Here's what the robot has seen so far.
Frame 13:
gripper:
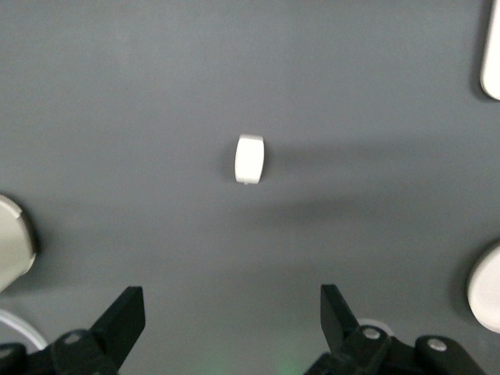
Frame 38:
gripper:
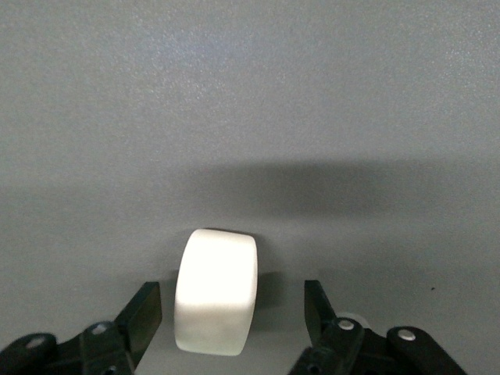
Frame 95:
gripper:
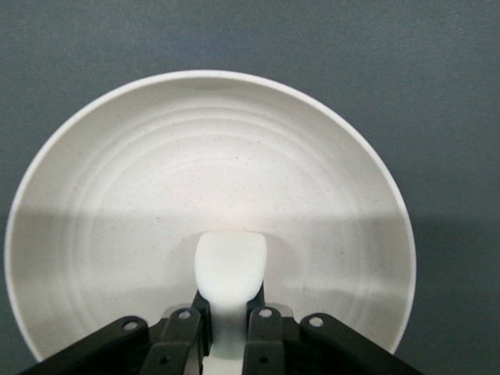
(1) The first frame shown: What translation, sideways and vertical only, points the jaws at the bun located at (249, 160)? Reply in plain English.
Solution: Jog 0.6 cm to the right and 8.1 cm up.
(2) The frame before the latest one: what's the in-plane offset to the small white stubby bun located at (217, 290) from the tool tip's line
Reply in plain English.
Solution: 0.5 cm to the left and 2.0 cm up.
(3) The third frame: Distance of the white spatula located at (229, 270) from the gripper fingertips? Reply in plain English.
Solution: Around 4.0 cm to the white spatula located at (229, 270).
